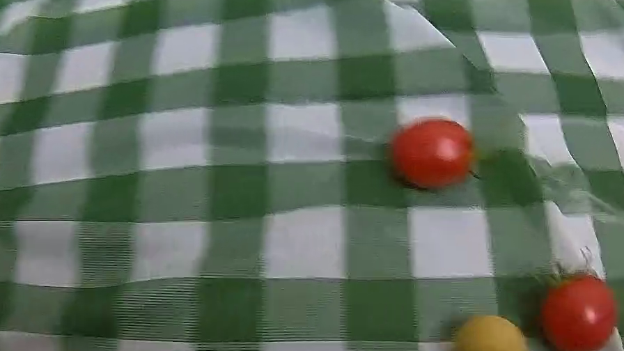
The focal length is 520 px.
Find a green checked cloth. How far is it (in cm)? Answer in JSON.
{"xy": [142, 19], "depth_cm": 25.2}
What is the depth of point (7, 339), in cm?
18.3
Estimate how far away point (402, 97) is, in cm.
23.7
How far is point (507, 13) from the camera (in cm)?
26.6
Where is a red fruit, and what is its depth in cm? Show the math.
Position in the image: (432, 151)
Edges: (391, 153), (473, 153)
Size in pixels = 473 - 391 = 82 px
Physical size ≈ 3.4 cm
Distance from the camera = focal length * physical size / size in pixels = 520 * 3.4 / 82 = 21.6 cm
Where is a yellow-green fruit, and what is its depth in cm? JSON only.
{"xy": [490, 346], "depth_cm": 17.9}
